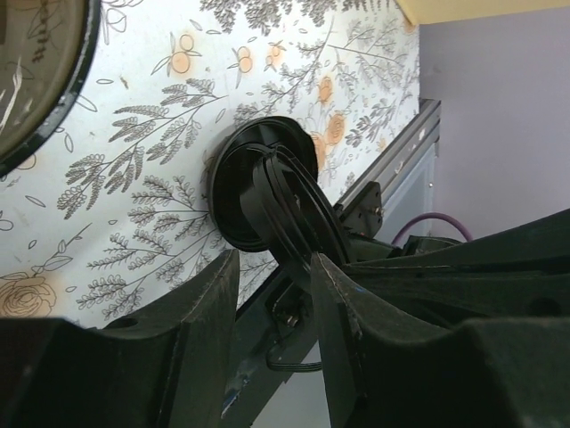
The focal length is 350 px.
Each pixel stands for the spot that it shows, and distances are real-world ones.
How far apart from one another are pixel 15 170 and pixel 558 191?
1.929ft

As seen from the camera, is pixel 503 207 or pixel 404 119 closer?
pixel 404 119

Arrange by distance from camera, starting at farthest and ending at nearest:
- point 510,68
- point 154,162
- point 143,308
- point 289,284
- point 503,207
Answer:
point 503,207 → point 510,68 → point 289,284 → point 154,162 → point 143,308

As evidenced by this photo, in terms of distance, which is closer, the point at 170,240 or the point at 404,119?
the point at 170,240

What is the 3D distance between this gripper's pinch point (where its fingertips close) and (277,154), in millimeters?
72

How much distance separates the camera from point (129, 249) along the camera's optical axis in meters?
0.188

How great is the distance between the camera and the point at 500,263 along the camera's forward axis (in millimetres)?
127

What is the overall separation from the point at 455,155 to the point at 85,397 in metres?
0.586

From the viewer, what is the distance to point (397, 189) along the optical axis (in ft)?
1.527

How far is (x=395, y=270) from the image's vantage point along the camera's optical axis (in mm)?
148

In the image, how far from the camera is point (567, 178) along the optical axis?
452 mm

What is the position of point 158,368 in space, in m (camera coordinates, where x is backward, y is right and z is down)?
(-0.052, -0.018, 0.022)

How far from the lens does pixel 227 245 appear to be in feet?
0.806

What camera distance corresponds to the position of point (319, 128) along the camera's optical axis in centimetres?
29.6

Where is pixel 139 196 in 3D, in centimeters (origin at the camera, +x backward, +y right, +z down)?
(-18.5, -7.4, -1.1)

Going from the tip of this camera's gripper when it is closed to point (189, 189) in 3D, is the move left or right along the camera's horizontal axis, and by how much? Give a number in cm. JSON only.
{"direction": "left", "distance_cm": 5.2}

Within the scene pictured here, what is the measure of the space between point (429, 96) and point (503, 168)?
149 millimetres

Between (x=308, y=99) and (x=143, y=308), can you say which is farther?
(x=308, y=99)

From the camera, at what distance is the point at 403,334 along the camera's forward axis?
0.213ft

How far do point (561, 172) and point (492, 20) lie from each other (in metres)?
0.216

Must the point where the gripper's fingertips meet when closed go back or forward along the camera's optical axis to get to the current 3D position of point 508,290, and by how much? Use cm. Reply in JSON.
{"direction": "back", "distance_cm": 2.8}

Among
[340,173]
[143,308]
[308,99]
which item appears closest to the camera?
[143,308]

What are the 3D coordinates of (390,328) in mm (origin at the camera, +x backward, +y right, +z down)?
(-70, 23, 22)

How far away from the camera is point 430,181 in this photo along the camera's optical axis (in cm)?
56.7

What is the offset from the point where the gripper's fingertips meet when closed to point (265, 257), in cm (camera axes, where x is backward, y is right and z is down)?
(-13.3, -0.9, 1.4)

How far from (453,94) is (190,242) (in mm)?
435

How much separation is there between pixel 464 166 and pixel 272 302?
0.403 meters
